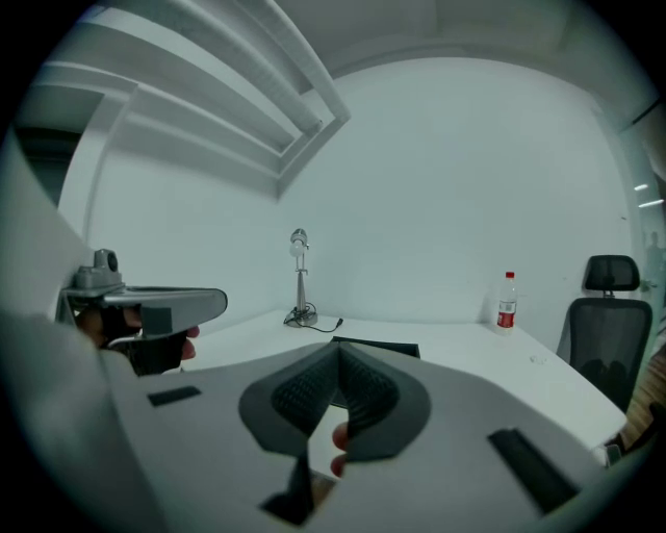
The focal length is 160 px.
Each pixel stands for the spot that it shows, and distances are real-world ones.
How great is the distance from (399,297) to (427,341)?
0.235 m

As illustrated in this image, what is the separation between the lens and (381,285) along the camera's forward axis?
27.31 inches

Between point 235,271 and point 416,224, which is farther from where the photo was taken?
point 235,271

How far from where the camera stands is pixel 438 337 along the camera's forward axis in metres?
0.473

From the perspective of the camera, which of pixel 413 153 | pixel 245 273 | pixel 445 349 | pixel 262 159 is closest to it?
pixel 445 349

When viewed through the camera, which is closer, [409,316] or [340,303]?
[409,316]

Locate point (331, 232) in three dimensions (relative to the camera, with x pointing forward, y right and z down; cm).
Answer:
(79.9, -2.5, -16.7)

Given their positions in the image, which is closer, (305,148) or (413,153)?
(413,153)

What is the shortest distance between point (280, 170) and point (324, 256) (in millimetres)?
711

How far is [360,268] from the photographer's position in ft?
2.413

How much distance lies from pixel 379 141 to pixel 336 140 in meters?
0.259

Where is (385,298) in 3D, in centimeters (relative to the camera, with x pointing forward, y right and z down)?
(68.6, 22.3, 15.1)

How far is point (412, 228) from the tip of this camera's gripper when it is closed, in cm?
65.6

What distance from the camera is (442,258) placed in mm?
579

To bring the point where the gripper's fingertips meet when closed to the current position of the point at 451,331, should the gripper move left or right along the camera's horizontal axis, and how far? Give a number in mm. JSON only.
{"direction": "right", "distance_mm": 444}

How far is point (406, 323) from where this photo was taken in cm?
64.4

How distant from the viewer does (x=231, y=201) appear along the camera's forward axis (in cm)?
68.6

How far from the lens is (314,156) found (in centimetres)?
84.0

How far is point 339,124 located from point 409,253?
2.827 feet

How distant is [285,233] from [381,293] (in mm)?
657

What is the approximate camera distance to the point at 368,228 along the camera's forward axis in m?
0.715

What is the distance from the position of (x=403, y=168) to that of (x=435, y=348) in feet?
2.450

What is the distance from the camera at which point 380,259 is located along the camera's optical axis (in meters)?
0.694

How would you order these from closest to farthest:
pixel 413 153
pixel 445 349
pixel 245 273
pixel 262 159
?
pixel 445 349
pixel 413 153
pixel 245 273
pixel 262 159

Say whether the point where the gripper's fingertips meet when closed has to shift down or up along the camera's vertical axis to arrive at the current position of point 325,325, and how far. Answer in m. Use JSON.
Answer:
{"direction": "down", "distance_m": 0.218}

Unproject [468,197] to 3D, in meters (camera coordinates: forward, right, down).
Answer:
(0.518, 0.559, -0.286)

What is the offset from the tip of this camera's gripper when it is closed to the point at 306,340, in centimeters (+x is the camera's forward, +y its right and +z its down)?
(43.1, -10.3, 22.6)
